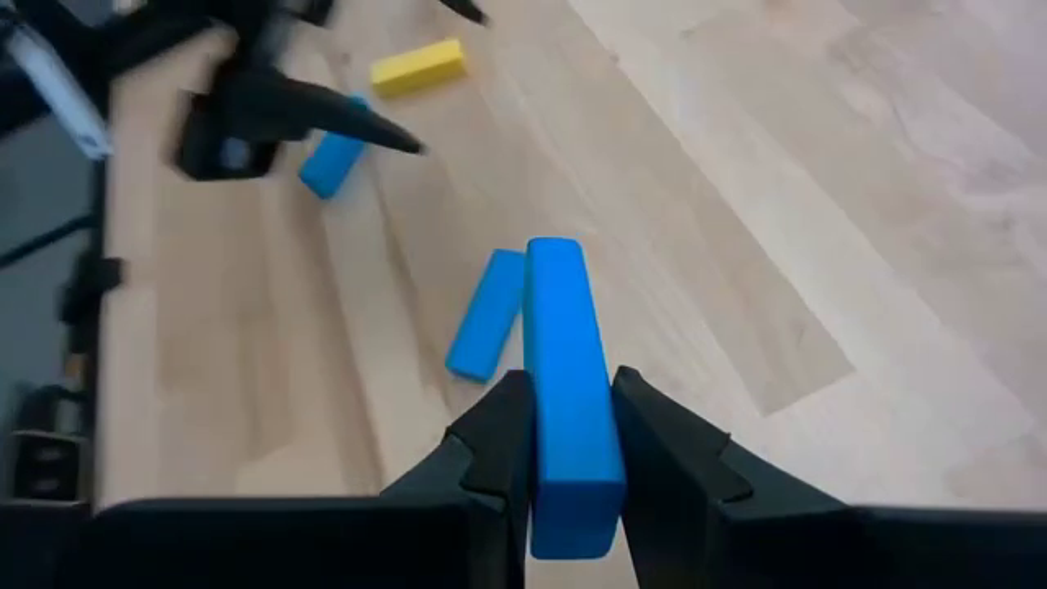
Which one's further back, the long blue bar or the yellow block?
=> the yellow block
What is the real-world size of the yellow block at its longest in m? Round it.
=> 0.08 m
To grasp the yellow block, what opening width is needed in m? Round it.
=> 0.03 m
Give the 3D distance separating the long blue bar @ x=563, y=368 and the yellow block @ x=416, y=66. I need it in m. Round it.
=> 0.37 m
